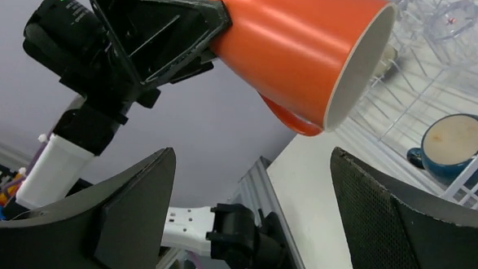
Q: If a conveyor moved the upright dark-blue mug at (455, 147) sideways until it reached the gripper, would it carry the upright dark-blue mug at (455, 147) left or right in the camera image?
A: Left.
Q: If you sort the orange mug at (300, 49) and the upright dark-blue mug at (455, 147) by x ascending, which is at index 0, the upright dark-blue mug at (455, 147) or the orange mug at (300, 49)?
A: The orange mug.
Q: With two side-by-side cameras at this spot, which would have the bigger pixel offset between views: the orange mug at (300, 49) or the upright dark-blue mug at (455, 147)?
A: The orange mug.
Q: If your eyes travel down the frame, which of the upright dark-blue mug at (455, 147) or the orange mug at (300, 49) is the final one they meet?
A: The upright dark-blue mug.
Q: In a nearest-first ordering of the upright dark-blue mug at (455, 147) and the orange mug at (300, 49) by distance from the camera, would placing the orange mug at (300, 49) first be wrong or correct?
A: Correct.
